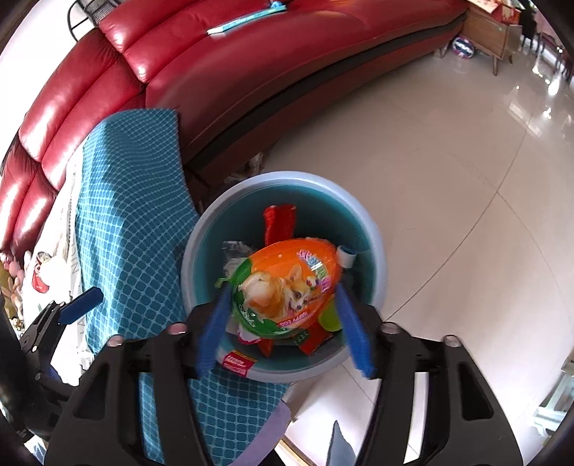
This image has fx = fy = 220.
How much larger is the depth of the spot at pixel (132, 81) than that of the spot at pixel (353, 370)?
=> Roughly 0.109 m
From the spot at pixel (353, 370), how far is the spot at pixel (245, 63)?
=> Roughly 0.875 m
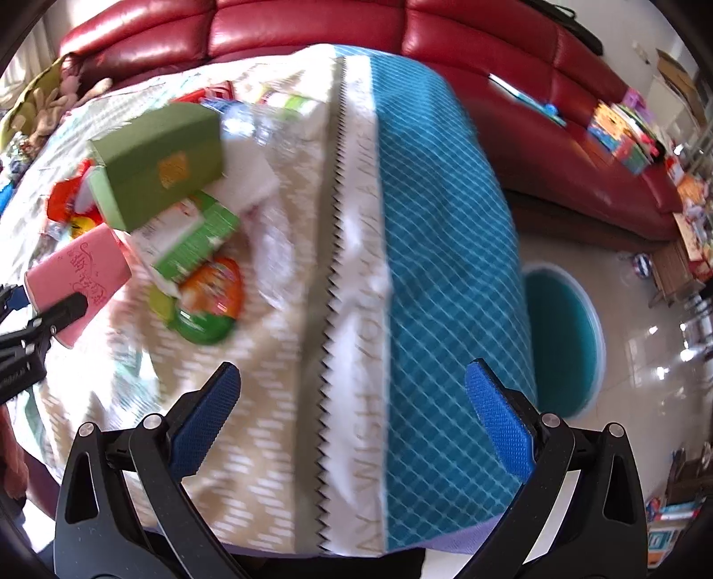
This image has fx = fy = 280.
How much larger is the depth of the spot at pixel (226, 109) than that of the spot at pixel (172, 335)?
=> Roughly 0.050 m
From the spot at pixel (333, 515), how far is the spot at pixel (172, 335)?
=> Roughly 0.171 m
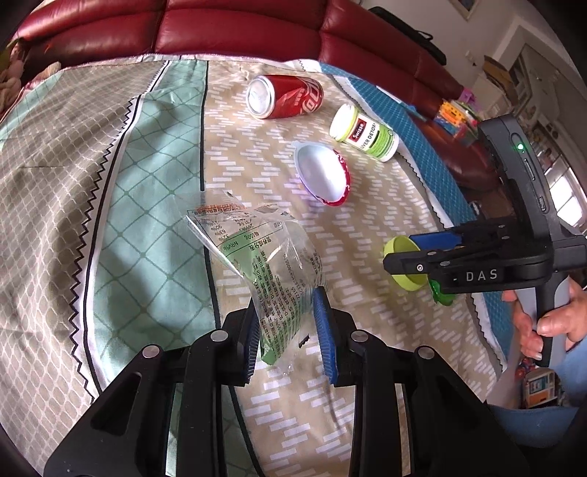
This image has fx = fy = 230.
How much larger is the depth of the spot at pixel (257, 60) than that of the spot at pixel (207, 356)?
=> Roughly 0.334 m
From the spot at pixel (257, 60), how far is the spot at pixel (253, 147)?
=> Roughly 0.364 m
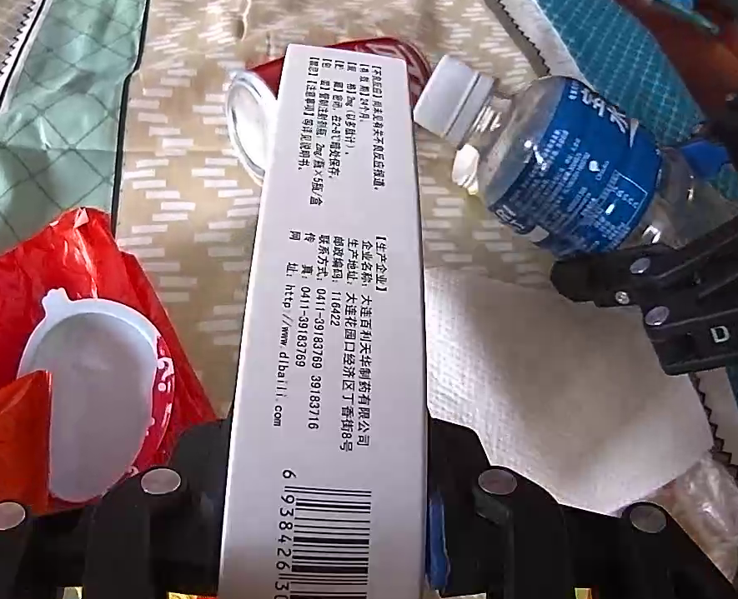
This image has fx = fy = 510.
How much larger is the depth of the spot at pixel (537, 203) than that of the spot at pixel (665, 322)?
=> Roughly 0.045 m
From the spot at pixel (655, 222), how far is the spot at pixel (152, 71)?
=> Roughly 0.251 m
